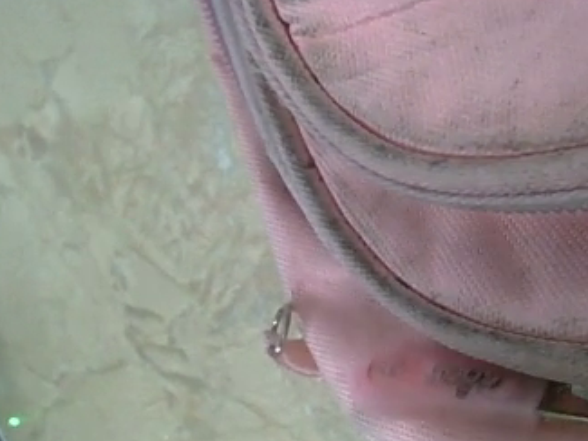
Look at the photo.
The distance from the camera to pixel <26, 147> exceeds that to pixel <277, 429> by 0.114 m.
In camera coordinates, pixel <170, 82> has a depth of 0.251 m.
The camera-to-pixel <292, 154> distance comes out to 0.149 m.
